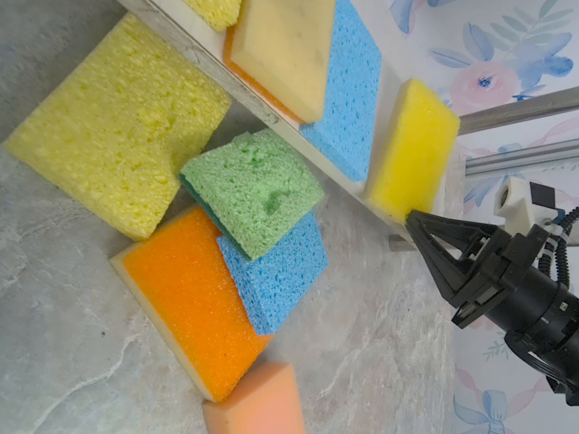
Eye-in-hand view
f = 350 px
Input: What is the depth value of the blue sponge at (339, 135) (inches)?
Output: The depth is 10.4in.
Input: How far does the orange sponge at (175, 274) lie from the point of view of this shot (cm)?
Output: I'd estimate 22.1cm.
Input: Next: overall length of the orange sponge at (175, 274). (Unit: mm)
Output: 114mm, roughly.
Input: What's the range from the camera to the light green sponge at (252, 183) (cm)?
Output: I'd estimate 24.3cm.
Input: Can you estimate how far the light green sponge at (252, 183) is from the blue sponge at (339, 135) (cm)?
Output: About 7.6cm.
